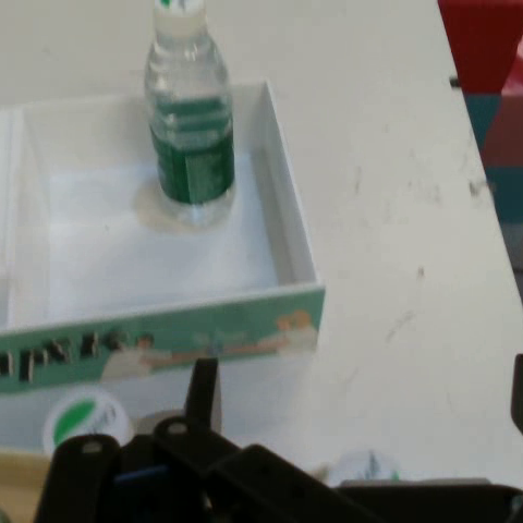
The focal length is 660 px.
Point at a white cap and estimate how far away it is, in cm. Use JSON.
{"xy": [180, 19], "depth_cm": 38.7}
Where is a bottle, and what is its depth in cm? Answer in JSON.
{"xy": [187, 82], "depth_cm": 42.4}
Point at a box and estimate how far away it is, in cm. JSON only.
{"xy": [57, 277], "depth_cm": 51.4}
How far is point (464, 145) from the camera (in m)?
0.583
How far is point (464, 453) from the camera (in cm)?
43.0
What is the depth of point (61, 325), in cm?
40.5
